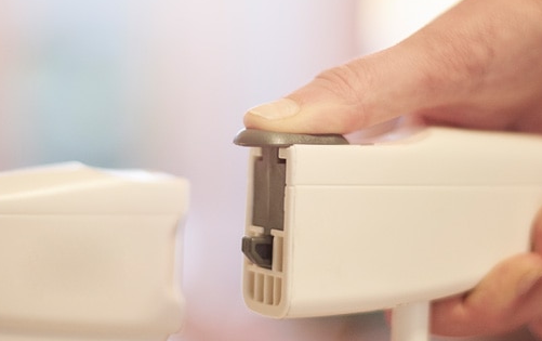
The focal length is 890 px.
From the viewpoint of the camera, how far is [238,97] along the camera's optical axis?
2.35 meters

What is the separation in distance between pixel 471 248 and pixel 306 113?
0.36 feet

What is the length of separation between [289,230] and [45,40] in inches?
80.0

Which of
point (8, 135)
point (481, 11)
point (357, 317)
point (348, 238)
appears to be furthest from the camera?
point (8, 135)

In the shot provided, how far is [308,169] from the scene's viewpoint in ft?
1.06

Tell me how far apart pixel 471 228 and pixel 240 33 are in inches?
78.8

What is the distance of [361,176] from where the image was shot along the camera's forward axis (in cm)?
34

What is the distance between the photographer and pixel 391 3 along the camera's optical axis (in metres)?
2.25

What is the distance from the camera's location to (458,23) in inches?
17.4

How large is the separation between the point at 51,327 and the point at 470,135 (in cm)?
19

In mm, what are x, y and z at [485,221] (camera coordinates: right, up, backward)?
(97, -23, -404)

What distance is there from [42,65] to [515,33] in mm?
1867

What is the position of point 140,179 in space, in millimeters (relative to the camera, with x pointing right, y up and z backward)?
(-51, -3, -349)

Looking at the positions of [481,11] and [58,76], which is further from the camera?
[58,76]

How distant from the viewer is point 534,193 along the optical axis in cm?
43

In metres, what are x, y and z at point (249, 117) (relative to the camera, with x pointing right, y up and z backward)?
(-0.01, 0.02, -0.34)

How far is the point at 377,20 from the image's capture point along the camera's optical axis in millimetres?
2249

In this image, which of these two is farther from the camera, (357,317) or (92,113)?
(92,113)

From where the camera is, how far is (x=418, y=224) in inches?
14.5

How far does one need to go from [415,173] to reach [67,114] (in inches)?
78.7

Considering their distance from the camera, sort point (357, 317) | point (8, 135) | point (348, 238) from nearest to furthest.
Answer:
1. point (348, 238)
2. point (357, 317)
3. point (8, 135)

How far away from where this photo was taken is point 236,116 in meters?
2.34

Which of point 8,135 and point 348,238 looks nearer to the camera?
point 348,238
